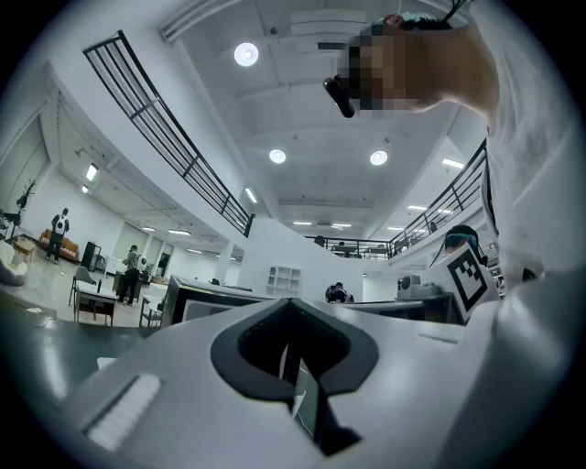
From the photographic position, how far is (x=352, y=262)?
5.15 metres

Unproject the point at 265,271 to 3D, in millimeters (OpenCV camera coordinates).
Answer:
(-1020, 1544, 5229)

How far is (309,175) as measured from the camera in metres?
6.01

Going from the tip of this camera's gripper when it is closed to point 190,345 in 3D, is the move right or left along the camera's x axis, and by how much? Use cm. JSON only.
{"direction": "left", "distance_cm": 11.5}

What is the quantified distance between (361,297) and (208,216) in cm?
577.2

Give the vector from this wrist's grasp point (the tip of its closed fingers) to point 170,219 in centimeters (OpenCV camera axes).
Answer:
(-406.8, -48.4, 367.9)

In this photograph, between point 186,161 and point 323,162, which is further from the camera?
point 323,162

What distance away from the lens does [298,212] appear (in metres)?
8.66

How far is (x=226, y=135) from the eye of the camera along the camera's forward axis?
12.744 feet

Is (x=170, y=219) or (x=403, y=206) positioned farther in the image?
(x=403, y=206)

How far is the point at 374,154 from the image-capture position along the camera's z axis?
375.1 cm

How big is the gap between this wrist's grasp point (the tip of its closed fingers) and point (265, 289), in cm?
537.0

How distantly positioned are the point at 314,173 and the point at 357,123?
2.71m

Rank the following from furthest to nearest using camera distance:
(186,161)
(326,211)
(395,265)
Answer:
1. (326,211)
2. (395,265)
3. (186,161)

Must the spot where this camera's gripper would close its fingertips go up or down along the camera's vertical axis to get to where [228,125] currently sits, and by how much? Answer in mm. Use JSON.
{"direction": "up", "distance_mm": 3640}

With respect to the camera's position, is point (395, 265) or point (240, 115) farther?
point (395, 265)

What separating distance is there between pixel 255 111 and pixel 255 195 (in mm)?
3941

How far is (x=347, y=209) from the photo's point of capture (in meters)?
7.64

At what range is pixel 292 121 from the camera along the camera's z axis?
13.147ft

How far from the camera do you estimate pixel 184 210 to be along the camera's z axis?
277.7 cm

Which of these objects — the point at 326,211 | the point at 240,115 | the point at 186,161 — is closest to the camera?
the point at 186,161

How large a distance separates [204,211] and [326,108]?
484.3 centimetres

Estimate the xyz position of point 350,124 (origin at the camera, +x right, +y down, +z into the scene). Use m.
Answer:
(1.993, -3.656, 3.759)

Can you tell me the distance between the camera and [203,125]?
302.5 cm

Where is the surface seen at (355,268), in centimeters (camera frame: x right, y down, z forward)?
(252.4, 144.0, 502.7)

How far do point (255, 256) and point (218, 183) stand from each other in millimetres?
3107

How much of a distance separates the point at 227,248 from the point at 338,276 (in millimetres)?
4191
